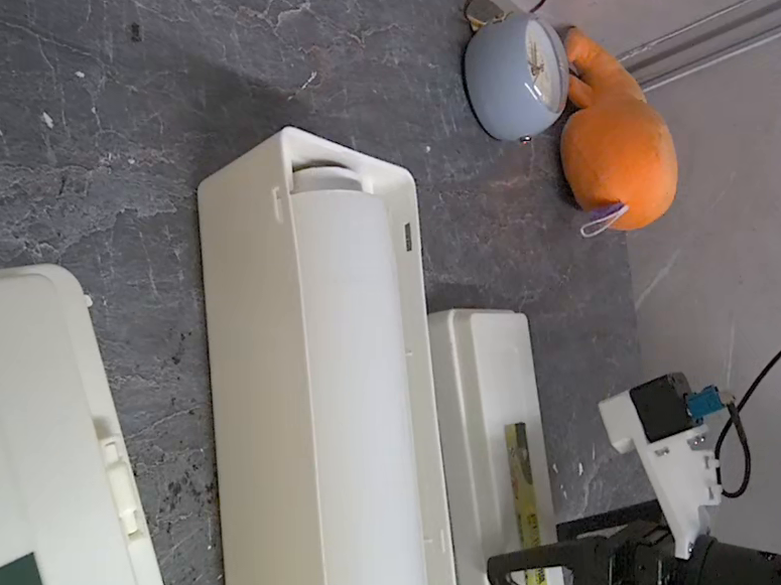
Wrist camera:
The orange toy has a width of 89 mm.
